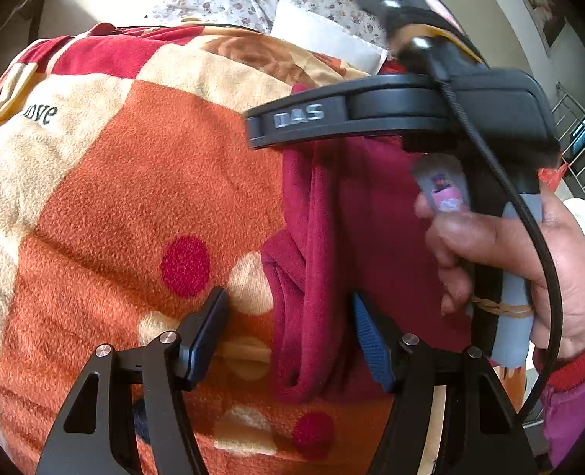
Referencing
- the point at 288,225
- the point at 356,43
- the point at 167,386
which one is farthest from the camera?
the point at 356,43

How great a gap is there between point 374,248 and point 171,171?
0.131 metres

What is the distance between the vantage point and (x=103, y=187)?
9.8 cm

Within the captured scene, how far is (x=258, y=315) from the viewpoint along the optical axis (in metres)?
0.121

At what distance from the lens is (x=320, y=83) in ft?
0.950

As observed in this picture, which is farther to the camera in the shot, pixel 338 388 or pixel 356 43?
pixel 356 43

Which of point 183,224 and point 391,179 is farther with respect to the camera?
point 391,179

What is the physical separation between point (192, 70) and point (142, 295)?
0.541ft

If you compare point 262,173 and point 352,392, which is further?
point 262,173

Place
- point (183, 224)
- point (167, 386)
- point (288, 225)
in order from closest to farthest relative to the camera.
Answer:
point (167, 386) < point (183, 224) < point (288, 225)

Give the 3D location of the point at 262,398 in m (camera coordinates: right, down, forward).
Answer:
(-0.014, 0.079, 0.096)

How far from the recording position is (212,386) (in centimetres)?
8.9

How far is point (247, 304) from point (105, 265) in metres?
0.078

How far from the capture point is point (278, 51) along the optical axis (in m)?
0.247

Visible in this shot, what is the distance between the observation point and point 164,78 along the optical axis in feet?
0.423

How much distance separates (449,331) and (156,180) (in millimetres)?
207

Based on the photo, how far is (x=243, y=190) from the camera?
0.489 feet

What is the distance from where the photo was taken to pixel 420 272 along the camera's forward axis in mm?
134

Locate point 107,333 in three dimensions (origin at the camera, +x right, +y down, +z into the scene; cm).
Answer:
(-8.2, 4.3, 7.4)

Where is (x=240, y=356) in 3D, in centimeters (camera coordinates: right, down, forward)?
(-2.5, 5.8, 10.4)

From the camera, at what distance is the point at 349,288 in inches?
4.55

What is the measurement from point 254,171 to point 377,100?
0.348 ft

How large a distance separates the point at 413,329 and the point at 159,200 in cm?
16.5
